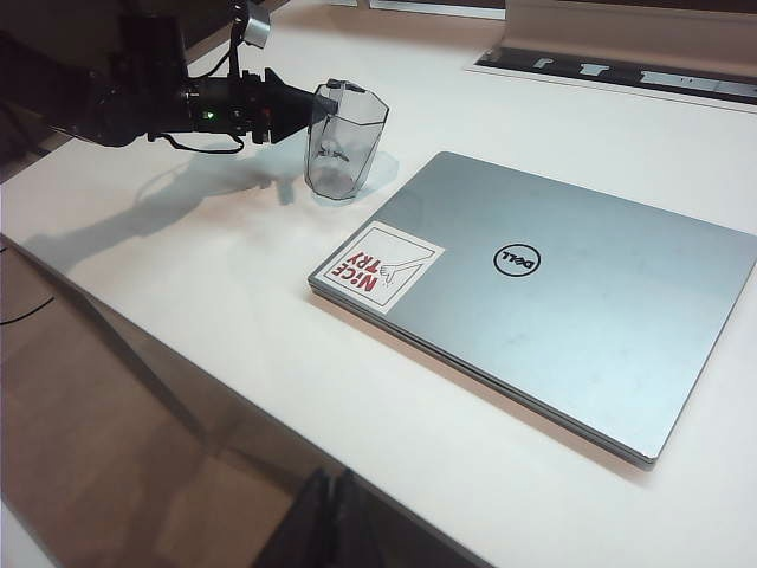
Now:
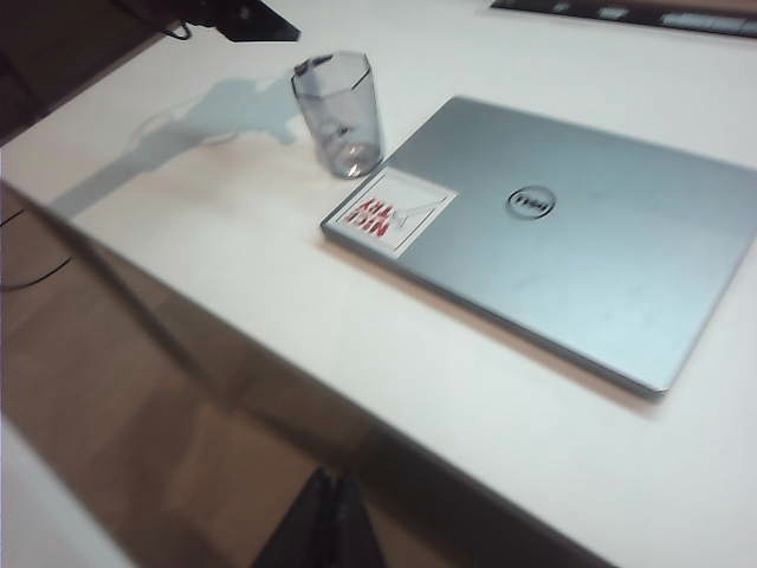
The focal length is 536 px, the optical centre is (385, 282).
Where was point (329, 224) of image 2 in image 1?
[317, 277]
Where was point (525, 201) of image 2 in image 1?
[512, 258]
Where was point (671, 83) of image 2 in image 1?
[653, 141]
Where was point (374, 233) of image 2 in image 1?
[362, 288]
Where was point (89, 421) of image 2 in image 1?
[68, 465]
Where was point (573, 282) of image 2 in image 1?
[561, 342]
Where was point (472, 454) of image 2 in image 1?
[461, 524]
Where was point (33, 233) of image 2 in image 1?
[19, 269]
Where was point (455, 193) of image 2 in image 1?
[443, 249]
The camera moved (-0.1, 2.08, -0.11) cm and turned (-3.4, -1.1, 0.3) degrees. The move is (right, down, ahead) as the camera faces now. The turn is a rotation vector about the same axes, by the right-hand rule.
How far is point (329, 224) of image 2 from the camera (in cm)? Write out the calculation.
Match in image 1: (317, 277)
Lens distortion: small
Without the rotation = (317, 277) rotated by (3.4, 1.1, -0.3) degrees = (327, 246)
Parallax in y = 246 − 224 = 22 px
Pixels from centre = 246 − 282 = -36 px
Depth = (focal length × move down − pixels from centre × move ahead) / parallax = (536 × 2.08 − (-36) × (-0.11)) / 22 = (1114.88 − 3.96) / 22 = 1110.92 / 22 = 50.5 cm
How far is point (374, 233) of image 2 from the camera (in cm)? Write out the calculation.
Match in image 1: (362, 288)
Lens distortion: small
Without the rotation = (362, 288) rotated by (3.4, 1.1, -0.3) degrees = (372, 256)
Parallax in y = 256 − 233 = 23 px
Pixels from centre = 256 − 282 = -26 px
Depth = (focal length × move down − pixels from centre × move ahead) / parallax = (536 × 2.08 − (-26) × (-0.11)) / 23 = (1114.88 − 2.86) / 23 = 1112.02 / 23 = 48.3 cm
